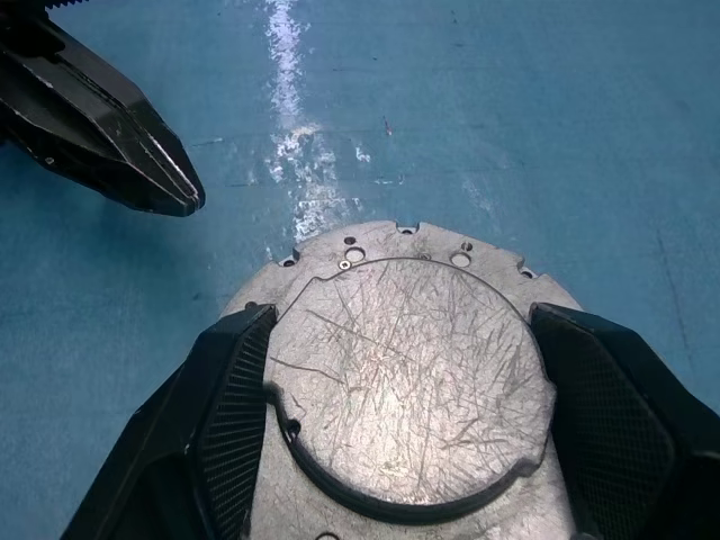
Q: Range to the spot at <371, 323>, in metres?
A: 0.094 metres.
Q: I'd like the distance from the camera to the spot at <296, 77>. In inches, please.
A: 7.6 inches.
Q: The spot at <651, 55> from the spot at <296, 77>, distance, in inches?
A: 6.7 inches.
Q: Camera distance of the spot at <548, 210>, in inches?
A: 6.6 inches.
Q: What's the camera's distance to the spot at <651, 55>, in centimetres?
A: 21.0 centimetres.
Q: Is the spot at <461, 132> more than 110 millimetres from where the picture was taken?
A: Yes.
